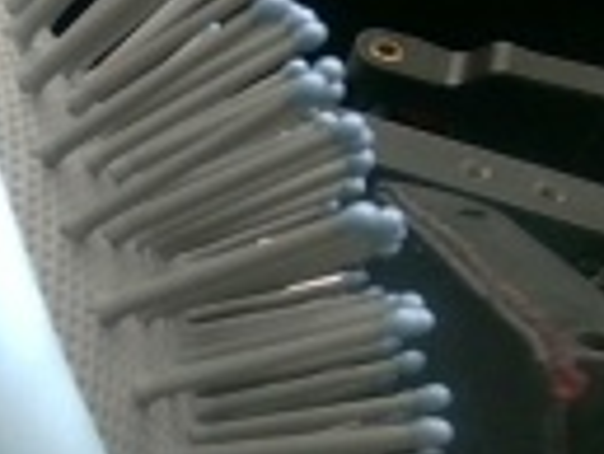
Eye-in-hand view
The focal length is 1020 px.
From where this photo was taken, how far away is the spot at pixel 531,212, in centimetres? 14.0cm
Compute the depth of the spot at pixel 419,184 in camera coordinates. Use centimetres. 13.9cm
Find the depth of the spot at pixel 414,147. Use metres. 0.146m
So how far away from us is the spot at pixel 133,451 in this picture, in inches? 3.1in
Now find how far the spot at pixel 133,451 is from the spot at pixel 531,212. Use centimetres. 7.6cm
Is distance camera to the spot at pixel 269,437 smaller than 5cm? No
